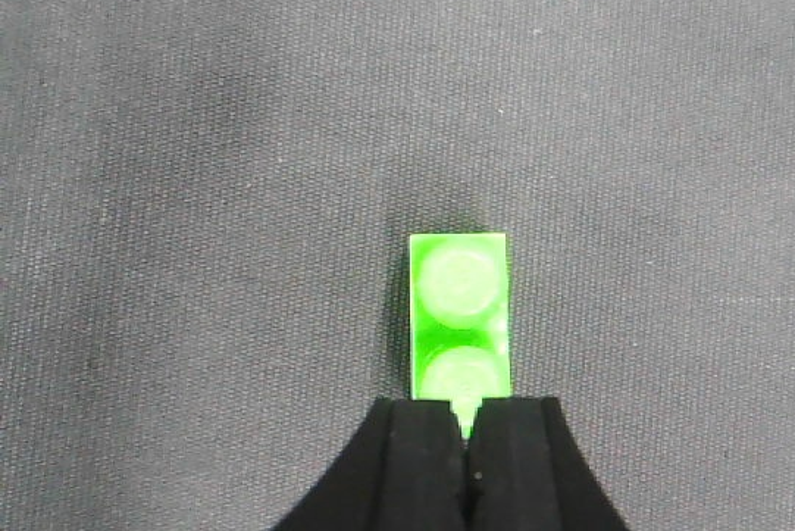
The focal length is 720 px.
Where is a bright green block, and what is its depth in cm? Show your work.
Position in the image: (459, 268)
Edges: (412, 335), (507, 334)
Size in pixels = sqrt((507 - 412)^2 + (335 - 334)^2) = 95 px
Physical size ≈ 2.8 cm
Depth = focal length * physical size / size in pixels = 720 * 2.8 / 95 = 21.2 cm
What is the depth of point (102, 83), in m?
0.249
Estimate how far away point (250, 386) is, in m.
0.246
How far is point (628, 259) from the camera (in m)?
0.255
